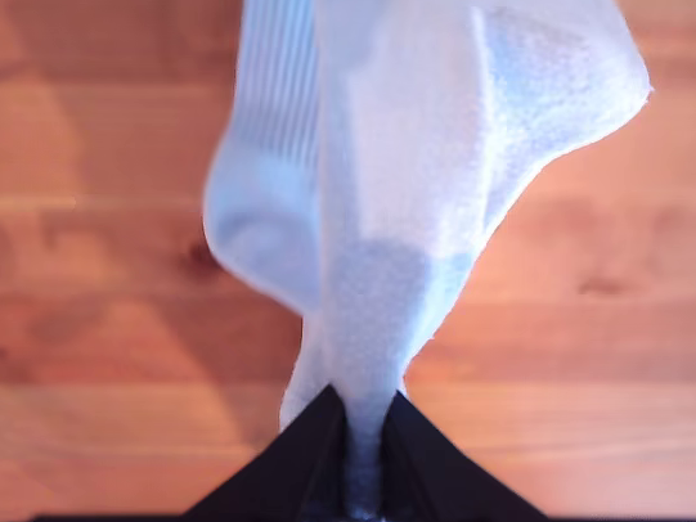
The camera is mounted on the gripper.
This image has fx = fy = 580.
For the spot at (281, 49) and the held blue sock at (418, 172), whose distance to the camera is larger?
The spot at (281, 49).
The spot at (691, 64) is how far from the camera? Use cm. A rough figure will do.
23 centimeters.
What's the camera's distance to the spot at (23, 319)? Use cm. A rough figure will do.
27 centimeters.
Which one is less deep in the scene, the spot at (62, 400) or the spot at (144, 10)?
The spot at (144, 10).
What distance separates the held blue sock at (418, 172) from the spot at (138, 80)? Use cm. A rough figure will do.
15 centimeters.
